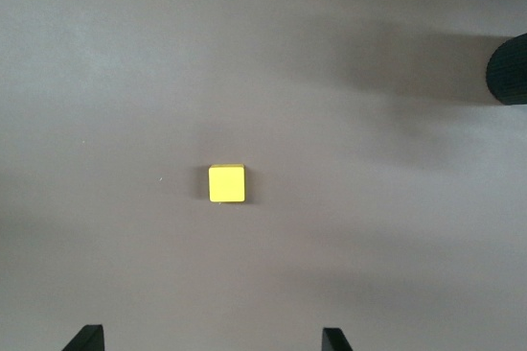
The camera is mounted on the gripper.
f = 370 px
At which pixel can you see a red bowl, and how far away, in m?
I'd need a view that shows the red bowl, and this one doesn't.
Where in the image can you see the block?
(228, 182)
